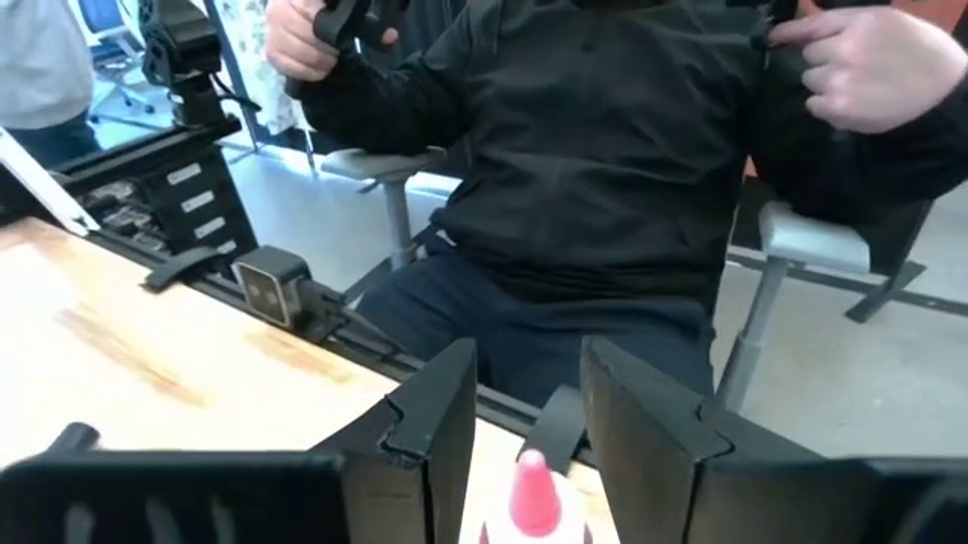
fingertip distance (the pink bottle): 46 mm
